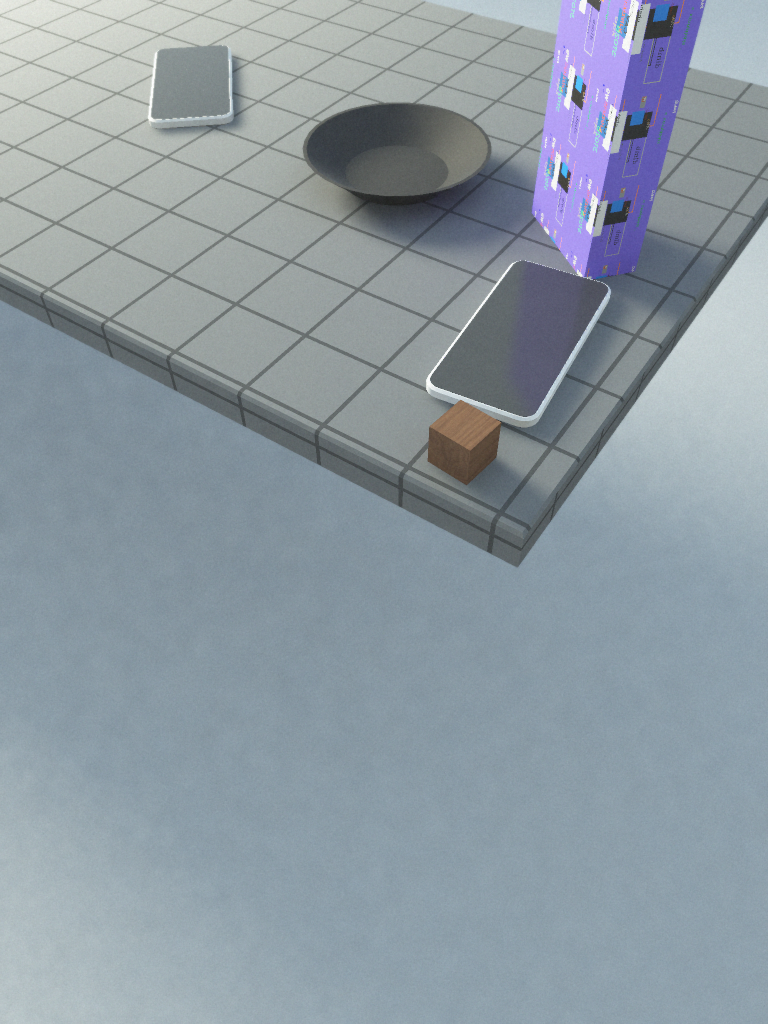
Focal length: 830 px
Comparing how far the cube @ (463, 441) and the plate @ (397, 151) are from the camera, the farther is the plate.
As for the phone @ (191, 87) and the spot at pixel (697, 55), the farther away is the spot at pixel (697, 55).
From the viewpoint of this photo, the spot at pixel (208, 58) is 784 mm away.
